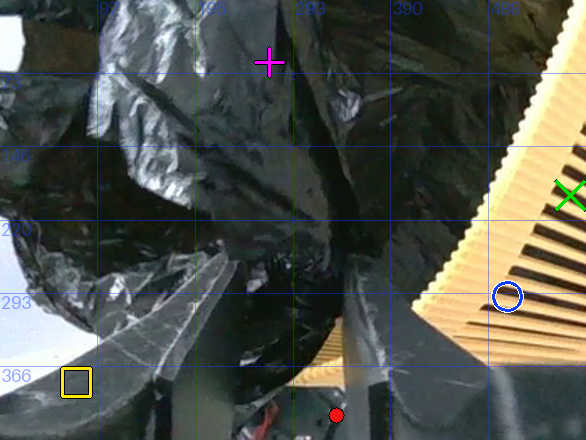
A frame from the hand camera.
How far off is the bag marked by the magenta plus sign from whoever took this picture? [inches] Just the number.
5.1
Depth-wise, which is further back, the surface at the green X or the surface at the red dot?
surface at the red dot
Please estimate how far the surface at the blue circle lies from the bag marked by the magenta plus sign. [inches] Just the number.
4.1
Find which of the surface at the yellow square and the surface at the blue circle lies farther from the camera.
surface at the blue circle
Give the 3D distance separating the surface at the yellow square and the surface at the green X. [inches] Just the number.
5.6
